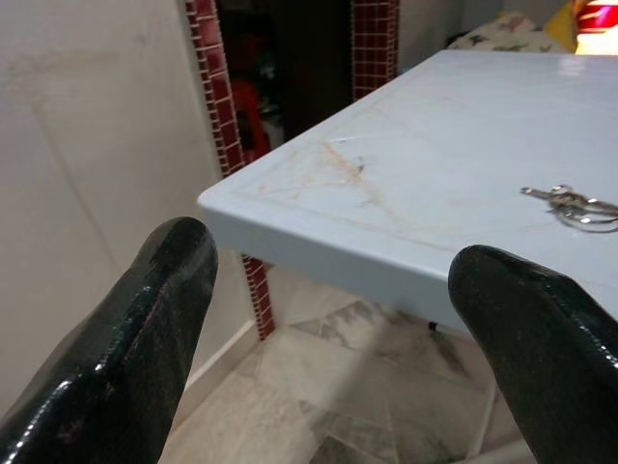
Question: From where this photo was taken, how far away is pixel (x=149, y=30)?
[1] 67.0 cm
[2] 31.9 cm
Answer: [1] 67.0 cm

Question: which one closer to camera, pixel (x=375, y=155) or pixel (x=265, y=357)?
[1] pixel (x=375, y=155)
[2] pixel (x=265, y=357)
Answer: [1] pixel (x=375, y=155)

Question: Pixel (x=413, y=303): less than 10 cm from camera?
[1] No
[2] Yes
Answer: [1] No

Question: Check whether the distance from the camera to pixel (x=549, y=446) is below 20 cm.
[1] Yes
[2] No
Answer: [1] Yes

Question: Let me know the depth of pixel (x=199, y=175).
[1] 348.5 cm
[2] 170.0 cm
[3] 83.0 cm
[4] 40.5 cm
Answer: [3] 83.0 cm

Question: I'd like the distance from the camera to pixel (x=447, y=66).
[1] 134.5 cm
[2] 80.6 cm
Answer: [2] 80.6 cm

